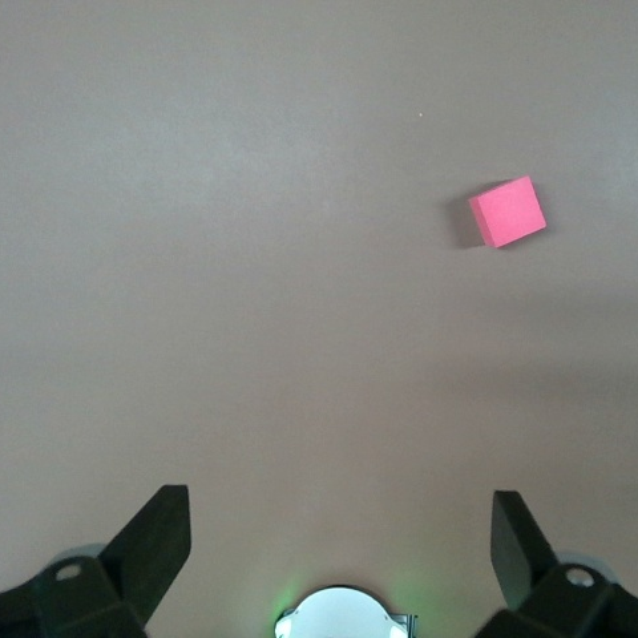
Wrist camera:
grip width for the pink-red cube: 6.6 centimeters.
